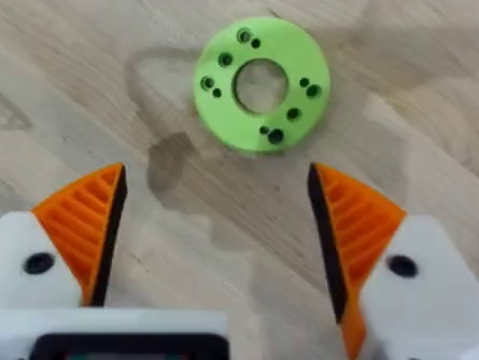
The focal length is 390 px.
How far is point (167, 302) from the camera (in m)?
0.325
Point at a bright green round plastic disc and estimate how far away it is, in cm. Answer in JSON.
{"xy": [261, 38], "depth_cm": 25.1}
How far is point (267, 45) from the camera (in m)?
0.251
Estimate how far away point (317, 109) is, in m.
0.256
